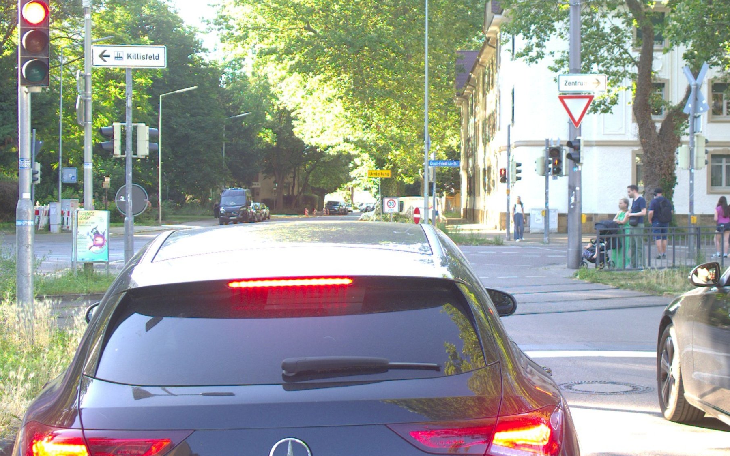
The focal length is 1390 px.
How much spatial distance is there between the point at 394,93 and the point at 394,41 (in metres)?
2.27

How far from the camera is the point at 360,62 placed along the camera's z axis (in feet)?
205

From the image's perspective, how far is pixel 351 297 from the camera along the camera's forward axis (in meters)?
4.21

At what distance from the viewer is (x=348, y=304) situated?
410 centimetres

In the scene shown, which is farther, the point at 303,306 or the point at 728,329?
the point at 728,329

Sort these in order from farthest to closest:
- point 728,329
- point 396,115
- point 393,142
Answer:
point 396,115
point 393,142
point 728,329

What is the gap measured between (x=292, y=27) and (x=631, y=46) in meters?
23.5

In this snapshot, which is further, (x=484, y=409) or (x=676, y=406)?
(x=676, y=406)

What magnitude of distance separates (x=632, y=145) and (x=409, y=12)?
1359cm

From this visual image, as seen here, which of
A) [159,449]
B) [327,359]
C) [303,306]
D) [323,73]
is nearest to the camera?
[159,449]

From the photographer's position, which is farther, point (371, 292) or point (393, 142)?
point (393, 142)

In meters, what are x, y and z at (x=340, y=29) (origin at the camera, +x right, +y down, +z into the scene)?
(-1.12, -9.06, 63.67)

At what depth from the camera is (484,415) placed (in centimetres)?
381

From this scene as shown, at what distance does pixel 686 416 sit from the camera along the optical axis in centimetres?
893

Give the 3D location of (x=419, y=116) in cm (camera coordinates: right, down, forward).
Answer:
(260, -535, 6702)

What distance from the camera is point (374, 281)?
13.8ft

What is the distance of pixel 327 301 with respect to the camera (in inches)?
161

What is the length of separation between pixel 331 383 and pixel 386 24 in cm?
6074

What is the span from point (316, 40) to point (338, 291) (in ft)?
192

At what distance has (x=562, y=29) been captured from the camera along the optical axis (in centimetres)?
4824

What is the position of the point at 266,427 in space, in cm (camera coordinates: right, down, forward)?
(-26, 52, 369)

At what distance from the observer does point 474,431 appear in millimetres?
3742

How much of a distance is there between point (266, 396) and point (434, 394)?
18.5 inches
